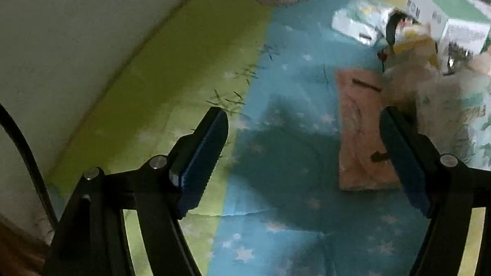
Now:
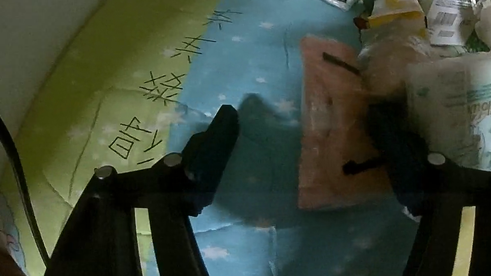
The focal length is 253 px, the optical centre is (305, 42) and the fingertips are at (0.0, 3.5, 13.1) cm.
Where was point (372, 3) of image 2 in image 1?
[393, 41]
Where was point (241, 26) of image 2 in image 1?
[288, 57]
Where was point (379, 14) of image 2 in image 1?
[399, 43]
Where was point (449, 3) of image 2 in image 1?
[455, 37]
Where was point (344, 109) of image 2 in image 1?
[370, 117]
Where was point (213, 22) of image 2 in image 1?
[264, 53]
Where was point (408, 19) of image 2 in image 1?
[421, 46]
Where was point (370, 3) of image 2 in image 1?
[391, 40]
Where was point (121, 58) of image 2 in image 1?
[184, 78]
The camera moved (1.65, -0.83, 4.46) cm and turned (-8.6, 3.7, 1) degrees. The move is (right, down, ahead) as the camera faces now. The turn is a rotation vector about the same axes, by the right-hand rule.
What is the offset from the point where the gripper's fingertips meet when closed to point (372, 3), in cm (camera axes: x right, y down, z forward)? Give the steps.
Same point in image 1: (393, 41)
Lens distortion: small
Without the rotation = (393, 41) rotated by (8.6, -3.7, -1) degrees = (376, 2)
Disparity in x = 376 - 372 = 4 px, too small to triangulate
Estimated depth ~ 17.7 cm
Right of the camera ~ 4.8 cm
Down from the camera ~ -2.9 cm
Offset = (right, down, depth) - fingertips = (4.8, -2.9, 17.7) - (0.0, 3.5, 13.1) = (4.8, -6.4, 4.6) cm
Between the fingers? no
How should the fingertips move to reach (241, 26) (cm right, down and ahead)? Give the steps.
Same point in image 1: (288, 57)
Lens distortion: too large to triangulate
Estimated depth ~ 18.2 cm
Right of the camera = (x - centre x) * depth / focal length = (241 - 305) * 18.2 / 253 = -4.6 cm
Down from the camera = (y - centre y) * depth / focal length = (26 - 42) * 18.2 / 253 = -1.2 cm
Offset = (right, down, depth) - fingertips = (-4.6, -1.2, 18.2) - (0.0, 3.5, 13.1) = (-4.6, -4.7, 5.1) cm
Between the fingers? no
